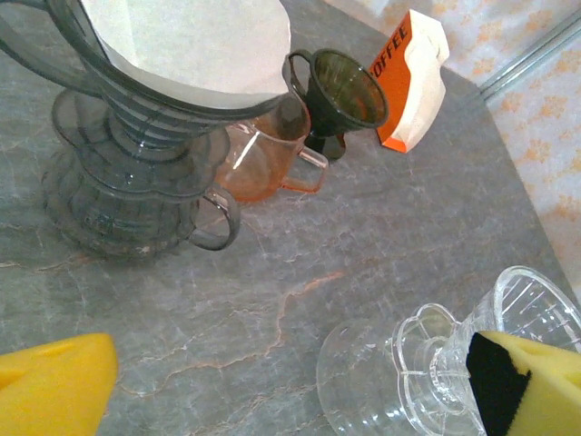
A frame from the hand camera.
<question>Say which is nearer to the lens: the grey dripper seen at [145, 113] or pixel [176, 362]. Reply in plain English.</question>
<answer>Out of the grey dripper seen at [145, 113] and pixel [176, 362], closest to the camera is the grey dripper seen at [145, 113].</answer>
<question>what depth is pixel [47, 168] at
(in cm) Reply in plain English.</question>
<answer>From the viewpoint of this photo, pixel [47, 168] is 24.3 cm away.</answer>
<question>Which is the far one, pixel [390, 51] or pixel [208, 222]? Reply in plain English.</question>
<answer>In this photo, of pixel [390, 51] and pixel [208, 222], the more distant one is pixel [390, 51].</answer>
